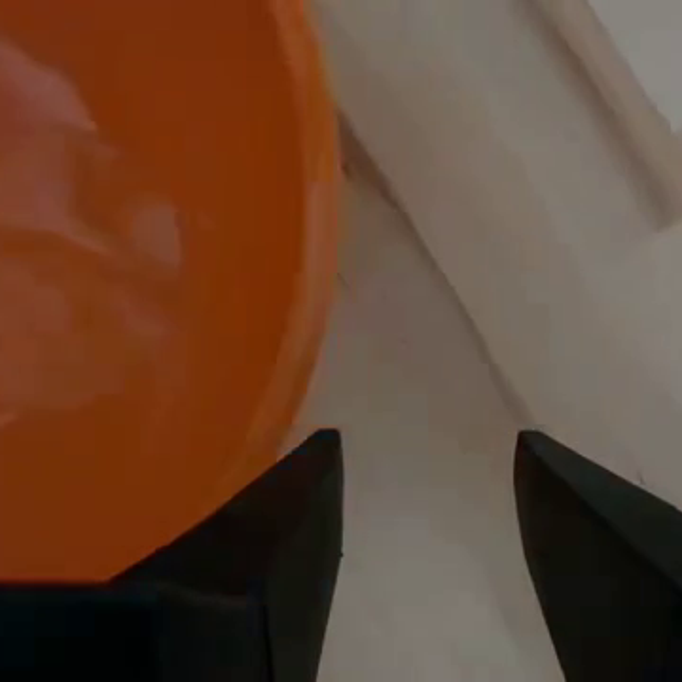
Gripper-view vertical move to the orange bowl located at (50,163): Up
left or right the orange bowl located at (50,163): Left
